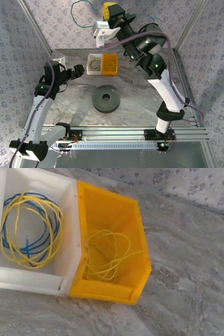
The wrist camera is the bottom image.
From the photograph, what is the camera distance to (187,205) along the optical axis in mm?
771

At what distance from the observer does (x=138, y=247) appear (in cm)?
48.4

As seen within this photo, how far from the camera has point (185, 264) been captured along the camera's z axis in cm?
64.7

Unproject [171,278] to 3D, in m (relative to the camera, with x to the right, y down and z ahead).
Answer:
(0.119, 0.054, 0.599)

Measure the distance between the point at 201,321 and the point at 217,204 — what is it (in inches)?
15.41

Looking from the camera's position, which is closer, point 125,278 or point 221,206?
point 125,278

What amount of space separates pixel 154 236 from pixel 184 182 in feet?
0.640

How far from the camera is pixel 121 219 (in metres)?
0.536

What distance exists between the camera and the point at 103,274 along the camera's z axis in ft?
1.599

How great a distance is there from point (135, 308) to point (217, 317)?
8.26 inches

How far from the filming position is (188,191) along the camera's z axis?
772 mm

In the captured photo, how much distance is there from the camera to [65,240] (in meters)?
0.428

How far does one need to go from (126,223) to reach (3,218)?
0.220 m

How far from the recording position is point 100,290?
1.438ft

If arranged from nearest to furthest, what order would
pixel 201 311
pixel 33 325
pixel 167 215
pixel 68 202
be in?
pixel 33 325
pixel 68 202
pixel 201 311
pixel 167 215

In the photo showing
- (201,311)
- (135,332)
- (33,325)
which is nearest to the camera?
(33,325)

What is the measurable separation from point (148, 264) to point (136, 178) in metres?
0.305

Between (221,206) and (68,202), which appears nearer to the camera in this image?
(68,202)

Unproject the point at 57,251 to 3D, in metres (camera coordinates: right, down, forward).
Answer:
(-0.082, 0.000, 0.429)

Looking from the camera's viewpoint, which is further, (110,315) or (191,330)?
(191,330)

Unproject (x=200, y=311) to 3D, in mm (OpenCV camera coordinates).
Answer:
(177, 121, 597)

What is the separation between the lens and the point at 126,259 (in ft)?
1.637

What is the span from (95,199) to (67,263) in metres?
0.140
